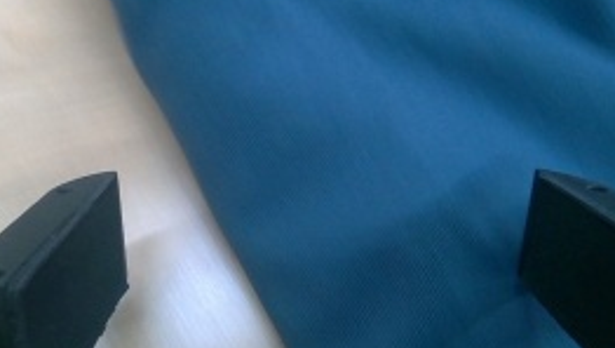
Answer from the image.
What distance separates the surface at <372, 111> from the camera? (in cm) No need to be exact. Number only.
11

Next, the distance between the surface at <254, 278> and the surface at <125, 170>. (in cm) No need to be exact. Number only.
4

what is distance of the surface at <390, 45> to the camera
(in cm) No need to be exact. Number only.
12

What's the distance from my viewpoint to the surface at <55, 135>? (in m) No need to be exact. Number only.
0.12

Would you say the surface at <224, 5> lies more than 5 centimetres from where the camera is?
Yes

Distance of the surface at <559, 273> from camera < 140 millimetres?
Yes

